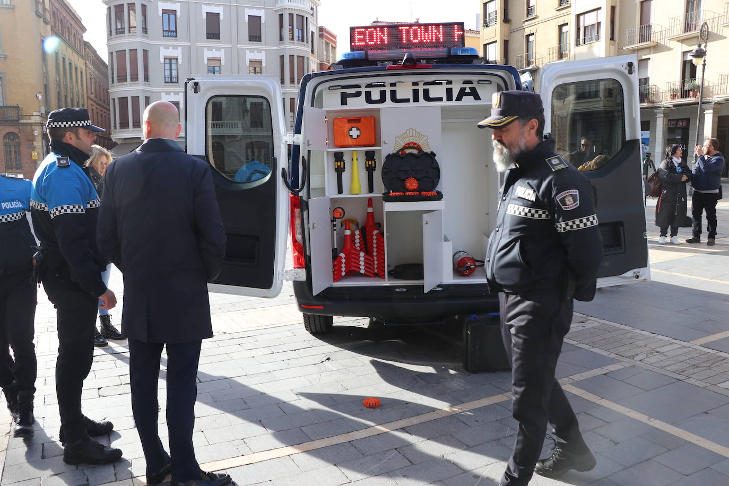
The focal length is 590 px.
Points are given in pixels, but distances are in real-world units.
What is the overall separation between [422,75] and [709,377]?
3.35m

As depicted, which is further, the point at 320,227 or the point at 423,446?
the point at 320,227

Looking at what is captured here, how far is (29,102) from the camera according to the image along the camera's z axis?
4225 cm

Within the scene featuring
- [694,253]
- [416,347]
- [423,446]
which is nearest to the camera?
[423,446]

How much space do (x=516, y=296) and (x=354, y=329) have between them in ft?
11.3

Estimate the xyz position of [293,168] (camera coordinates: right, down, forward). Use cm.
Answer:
(-60, -63, 495)

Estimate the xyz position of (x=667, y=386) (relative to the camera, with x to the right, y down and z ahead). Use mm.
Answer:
(2284, 1083, 4430)

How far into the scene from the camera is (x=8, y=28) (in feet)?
135

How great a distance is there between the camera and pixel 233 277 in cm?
486

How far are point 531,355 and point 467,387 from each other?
179cm

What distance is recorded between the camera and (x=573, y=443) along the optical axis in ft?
10.3

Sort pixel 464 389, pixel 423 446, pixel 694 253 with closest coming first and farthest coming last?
pixel 423 446 < pixel 464 389 < pixel 694 253

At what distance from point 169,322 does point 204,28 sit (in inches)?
1916

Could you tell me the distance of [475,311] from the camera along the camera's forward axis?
191 inches

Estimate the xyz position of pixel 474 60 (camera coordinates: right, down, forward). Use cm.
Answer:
(101, -167, 537)

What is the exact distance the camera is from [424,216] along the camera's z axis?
5.19m

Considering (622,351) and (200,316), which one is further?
(622,351)

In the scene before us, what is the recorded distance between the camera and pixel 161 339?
2.95 metres

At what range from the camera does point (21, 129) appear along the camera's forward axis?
41594 mm

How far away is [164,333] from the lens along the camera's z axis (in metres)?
2.94

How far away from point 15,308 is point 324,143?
281cm

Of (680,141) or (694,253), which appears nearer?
(694,253)

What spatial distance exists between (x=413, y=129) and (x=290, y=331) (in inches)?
95.5
